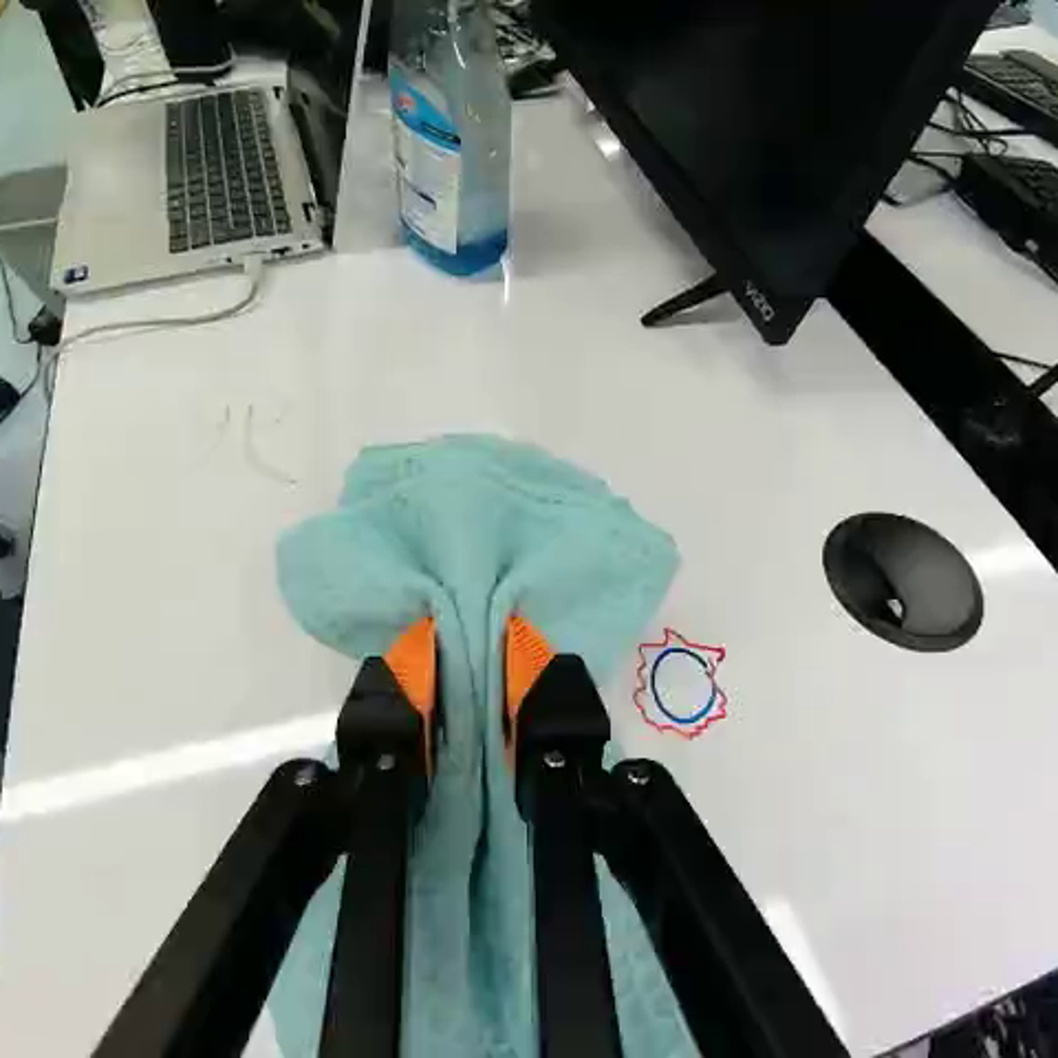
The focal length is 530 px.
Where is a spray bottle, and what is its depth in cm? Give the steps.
Position in the image: (452, 155)
Edges: (394, 140), (510, 131)
Span in the image = sqrt((510 - 394)^2 + (140 - 131)^2) = 116 px
Actual span ≈ 8.6 cm
Depth = focal length * actual span / span in the image = 530 * 8.6 / 116 = 39.3 cm
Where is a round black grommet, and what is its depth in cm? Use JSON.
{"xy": [902, 583], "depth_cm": 30.6}
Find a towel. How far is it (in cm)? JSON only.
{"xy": [488, 497], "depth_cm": 20.3}
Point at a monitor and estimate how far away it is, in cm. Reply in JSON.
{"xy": [763, 133], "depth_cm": 30.6}
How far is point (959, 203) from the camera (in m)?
0.476
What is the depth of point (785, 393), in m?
0.377
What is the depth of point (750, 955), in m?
0.086
